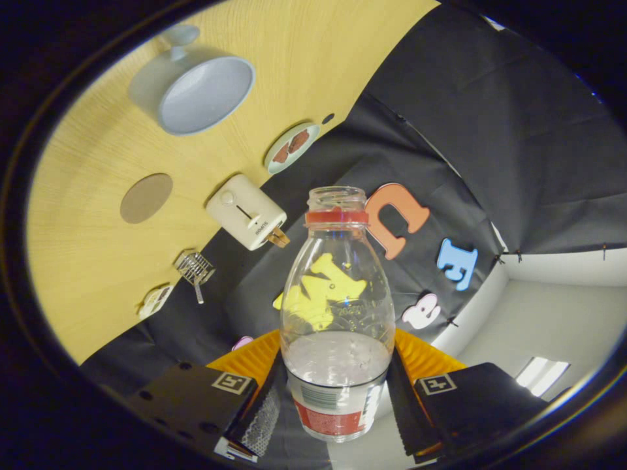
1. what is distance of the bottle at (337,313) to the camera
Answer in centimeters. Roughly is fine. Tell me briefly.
Roughly 9 centimetres.
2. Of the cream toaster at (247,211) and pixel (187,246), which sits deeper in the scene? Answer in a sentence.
Pixel (187,246) is more distant.
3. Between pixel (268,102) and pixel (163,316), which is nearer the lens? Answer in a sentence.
I'd say pixel (268,102).
